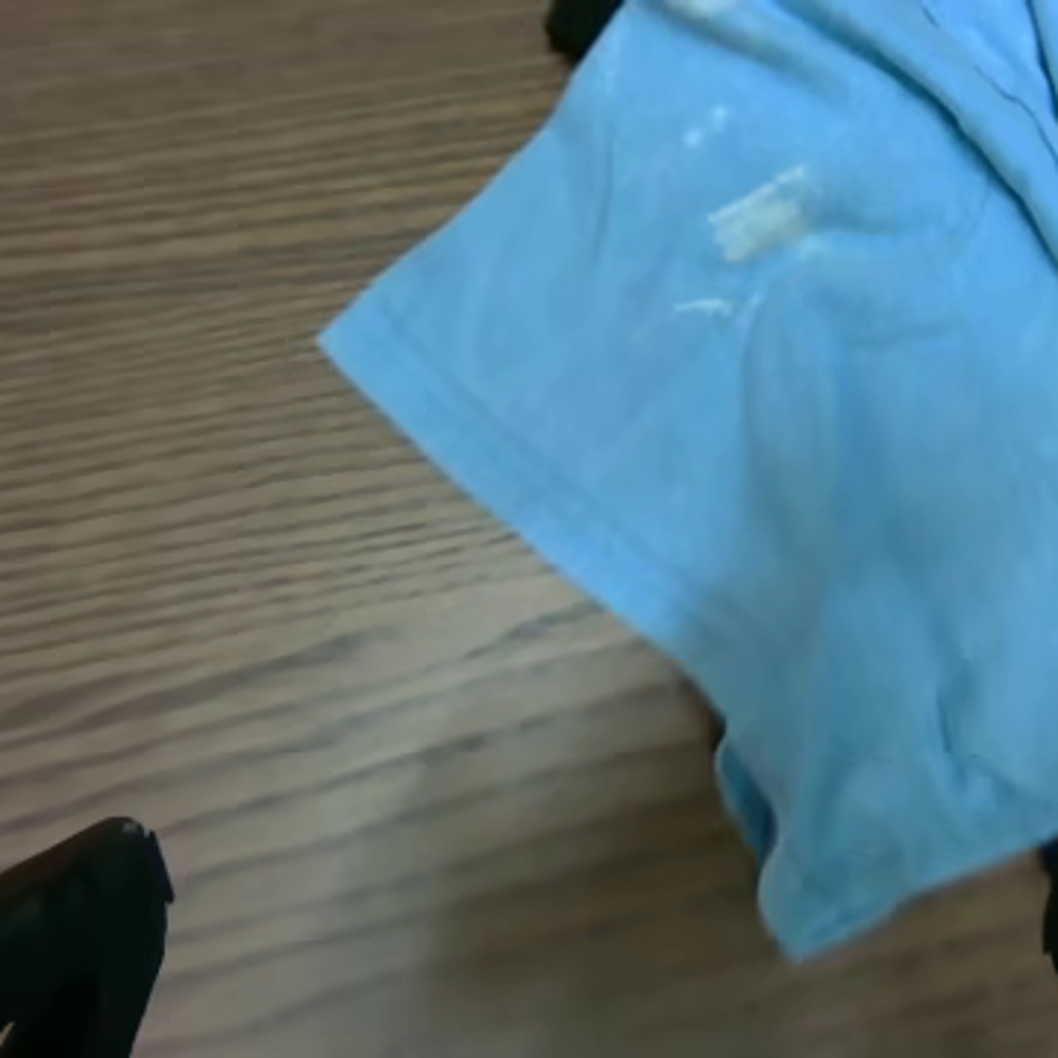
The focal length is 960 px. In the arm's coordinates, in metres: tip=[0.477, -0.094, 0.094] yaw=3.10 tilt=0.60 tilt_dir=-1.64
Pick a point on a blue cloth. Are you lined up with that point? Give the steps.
Blue cloth: pixel (977, 351)
Going straight down, the gripper lands at: (596, 779)
Offset right in the image ≈ 0.075 m
Offset up in the image ≈ 0.085 m
Image right, in the arm's axes = (cos(yaw), sin(yaw)) = (cos(3.10), sin(3.10)) = (-0.999, 0.042)
Image up, in the arm's axes = (-sin(yaw), cos(yaw)) = (-0.042, -0.999)
Move = offset right * image right + offset up * image up = 0.075 * (-0.999, 0.042) + 0.085 * (-0.042, -0.999) = (-0.078, -0.082) m
Target = tip + move = (0.477, -0.094) + (-0.078, -0.082) = (0.399, -0.176) m
Distance to move = sqrt((-0.078)^2 + (-0.082)^2) = 0.113 m
Lined up (within 0.02 m)? 0.113 >= 0.02, so no
